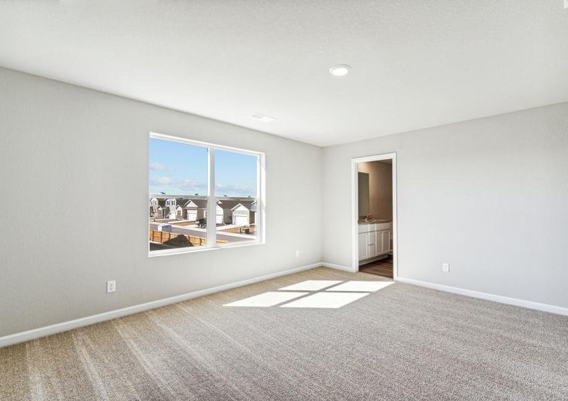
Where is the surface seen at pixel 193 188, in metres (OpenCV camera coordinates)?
(-1.26, -0.16, 3.97)

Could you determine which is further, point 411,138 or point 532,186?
point 411,138

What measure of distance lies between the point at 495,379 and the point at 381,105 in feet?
9.30

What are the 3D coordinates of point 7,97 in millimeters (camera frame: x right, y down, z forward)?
(-2460, -912, 2545)

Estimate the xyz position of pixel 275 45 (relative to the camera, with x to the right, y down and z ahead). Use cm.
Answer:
(-7, -118, 218)

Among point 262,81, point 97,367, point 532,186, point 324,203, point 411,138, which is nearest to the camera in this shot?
point 97,367

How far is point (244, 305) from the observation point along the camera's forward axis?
359 centimetres

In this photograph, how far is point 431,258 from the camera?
4.38 meters

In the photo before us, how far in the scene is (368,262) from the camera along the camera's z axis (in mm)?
6199

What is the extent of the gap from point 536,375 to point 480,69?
2503 millimetres

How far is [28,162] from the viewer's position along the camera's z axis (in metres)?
2.65

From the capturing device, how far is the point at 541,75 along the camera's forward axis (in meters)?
2.65

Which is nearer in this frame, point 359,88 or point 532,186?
point 359,88

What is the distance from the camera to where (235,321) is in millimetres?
3084

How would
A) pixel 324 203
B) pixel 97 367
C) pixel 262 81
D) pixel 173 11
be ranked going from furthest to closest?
pixel 324 203 > pixel 262 81 > pixel 97 367 > pixel 173 11

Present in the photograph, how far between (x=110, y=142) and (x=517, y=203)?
4.92 metres

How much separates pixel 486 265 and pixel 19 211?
5.32m

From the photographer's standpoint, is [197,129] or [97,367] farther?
[197,129]

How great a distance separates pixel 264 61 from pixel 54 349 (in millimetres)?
3065

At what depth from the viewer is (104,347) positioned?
2.51 meters

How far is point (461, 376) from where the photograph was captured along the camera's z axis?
212cm

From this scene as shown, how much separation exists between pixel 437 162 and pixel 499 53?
222 cm

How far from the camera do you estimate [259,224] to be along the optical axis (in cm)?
482
